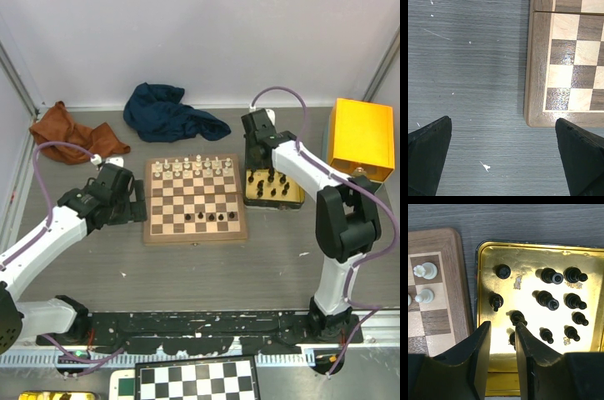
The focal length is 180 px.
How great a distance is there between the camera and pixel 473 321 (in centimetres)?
21.8

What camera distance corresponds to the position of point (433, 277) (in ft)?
0.625

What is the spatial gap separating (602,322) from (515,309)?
4.69 inches

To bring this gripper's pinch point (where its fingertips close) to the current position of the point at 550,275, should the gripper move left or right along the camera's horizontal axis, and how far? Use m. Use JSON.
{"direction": "right", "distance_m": 0.053}

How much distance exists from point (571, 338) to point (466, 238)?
0.188 meters

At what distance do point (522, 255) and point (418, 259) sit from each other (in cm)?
11.7

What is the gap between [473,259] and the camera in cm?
21.7

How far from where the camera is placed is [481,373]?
9.3cm

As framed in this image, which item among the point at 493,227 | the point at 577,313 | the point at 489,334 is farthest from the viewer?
the point at 577,313

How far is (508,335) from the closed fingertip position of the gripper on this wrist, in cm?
9.0

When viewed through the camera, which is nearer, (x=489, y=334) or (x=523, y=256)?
(x=489, y=334)

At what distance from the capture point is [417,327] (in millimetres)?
203

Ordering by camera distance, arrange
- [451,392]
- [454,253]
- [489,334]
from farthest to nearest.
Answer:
1. [454,253]
2. [489,334]
3. [451,392]

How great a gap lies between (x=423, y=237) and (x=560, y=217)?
0.522ft

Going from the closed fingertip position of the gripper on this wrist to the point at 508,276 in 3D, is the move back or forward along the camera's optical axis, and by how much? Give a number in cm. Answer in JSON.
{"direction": "forward", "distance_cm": 5.6}

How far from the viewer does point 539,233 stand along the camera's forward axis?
0.215 metres

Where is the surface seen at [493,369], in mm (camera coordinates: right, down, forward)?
(-18, 93, 242)

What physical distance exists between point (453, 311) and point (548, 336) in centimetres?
12.4

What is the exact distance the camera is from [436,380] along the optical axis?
1.68 inches

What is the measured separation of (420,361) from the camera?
3.5 cm

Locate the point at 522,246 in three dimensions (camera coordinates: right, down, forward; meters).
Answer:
(0.019, -0.065, 0.208)

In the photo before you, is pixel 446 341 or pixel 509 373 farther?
pixel 509 373

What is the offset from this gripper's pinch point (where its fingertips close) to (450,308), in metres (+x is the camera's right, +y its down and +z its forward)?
(-0.060, -0.012, 0.052)

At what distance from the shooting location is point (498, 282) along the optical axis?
0.220 metres

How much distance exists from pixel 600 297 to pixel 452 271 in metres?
0.187

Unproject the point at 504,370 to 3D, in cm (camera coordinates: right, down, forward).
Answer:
(-0.1, 9.4, 24.4)

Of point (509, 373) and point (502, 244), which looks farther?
point (509, 373)
